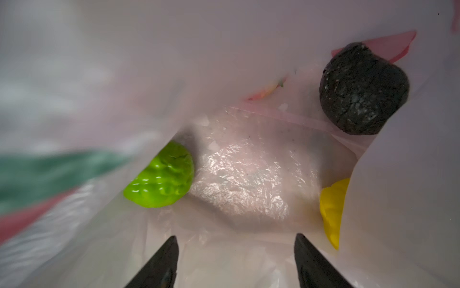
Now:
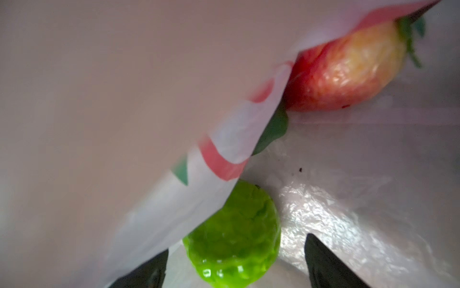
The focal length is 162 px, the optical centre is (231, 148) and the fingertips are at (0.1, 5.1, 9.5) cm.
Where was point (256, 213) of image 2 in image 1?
[178, 156]
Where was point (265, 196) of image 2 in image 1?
[187, 151]
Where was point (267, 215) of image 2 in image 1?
[185, 159]
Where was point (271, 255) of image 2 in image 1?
[184, 184]
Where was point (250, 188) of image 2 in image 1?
[177, 144]
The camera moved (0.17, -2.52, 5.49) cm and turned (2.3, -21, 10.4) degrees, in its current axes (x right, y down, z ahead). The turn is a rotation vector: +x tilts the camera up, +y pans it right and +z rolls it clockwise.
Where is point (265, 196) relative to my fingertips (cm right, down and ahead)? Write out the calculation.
Same point in image 1: (187, 151)
Lens distortion: small, but non-square pixels can throw off triangulation
Depth ≈ 13.9 cm
Right of the camera ≈ 3.0 cm
Down from the camera ≈ 3.8 cm
Offset = (right, down, depth) − fingertips = (3.0, 3.8, 13.9) − (0.1, 5.1, 9.5) = (2.9, -1.3, 4.4) cm
Between the fingers? no
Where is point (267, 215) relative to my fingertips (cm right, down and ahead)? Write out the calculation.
Same point in image 1: (185, 159)
Lens distortion: small, but non-square pixels can throw off triangulation
Depth ≈ 12.8 cm
Right of the camera ≈ 2.8 cm
Down from the camera ≈ 4.9 cm
Offset = (right, down, depth) − fingertips = (2.8, 4.9, 12.8) − (0.1, 5.1, 9.5) = (2.7, -0.2, 3.3) cm
Between the fingers? no
